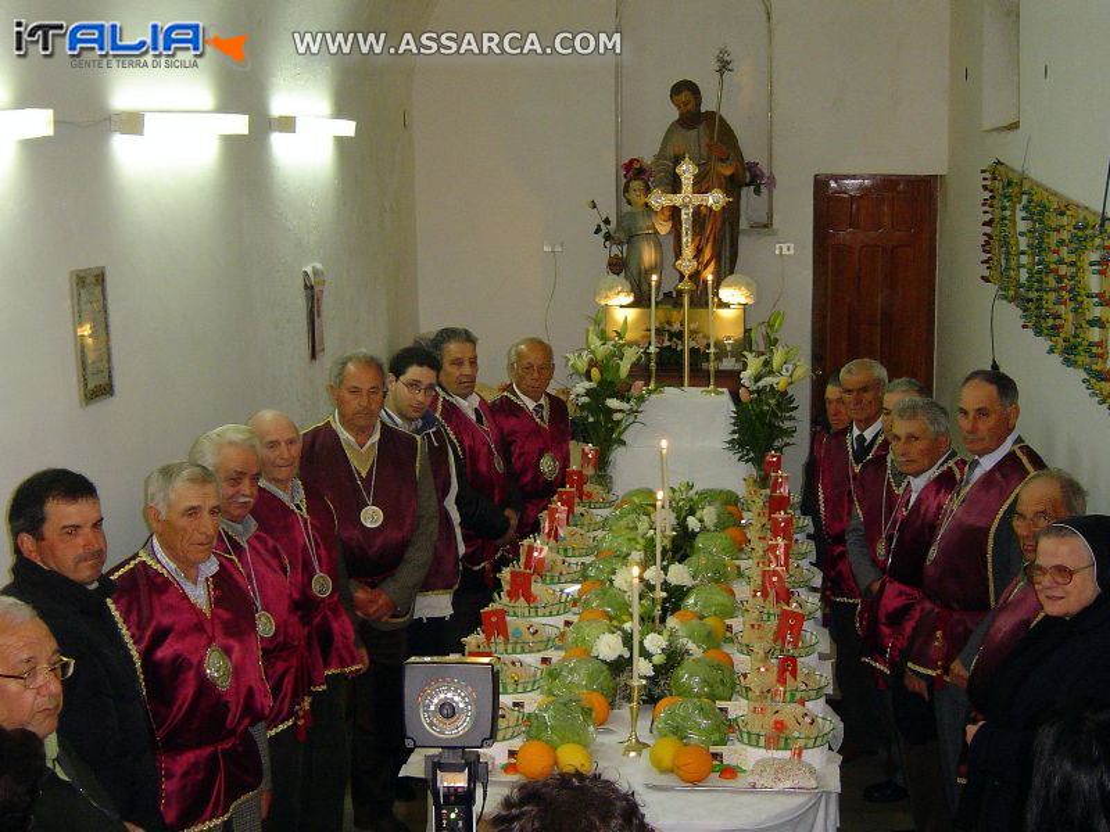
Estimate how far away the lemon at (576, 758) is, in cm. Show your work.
Opposite edges: (555, 758), (592, 758)
Real span: about 10.7 cm
Span in the image = 592 - 555 = 37 px
Focal length: about 1540 px
Depth = focal length * real span / span in the image = 1540 * 10.7 / 37 = 445.4 cm
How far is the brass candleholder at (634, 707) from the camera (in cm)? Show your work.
Opposite edges: (632, 679), (636, 756)
Real span: about 23.6 cm
Span in the image = sqrt((636 - 632)^2 + (756 - 679)^2) = 77 px
Depth = focal length * real span / span in the image = 1540 * 23.6 / 77 = 472.0 cm
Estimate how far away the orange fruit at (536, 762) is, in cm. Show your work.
Opposite edges: (516, 759), (556, 759)
Real span: about 11.6 cm
Span in the image = 556 - 516 = 40 px
Depth = focal length * real span / span in the image = 1540 * 11.6 / 40 = 446.6 cm
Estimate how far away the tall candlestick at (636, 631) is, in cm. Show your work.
Opposite edges: (635, 565), (635, 682)
Real span: about 34.3 cm
Span in the image = 682 - 565 = 117 px
Depth = focal length * real span / span in the image = 1540 * 34.3 / 117 = 451.5 cm
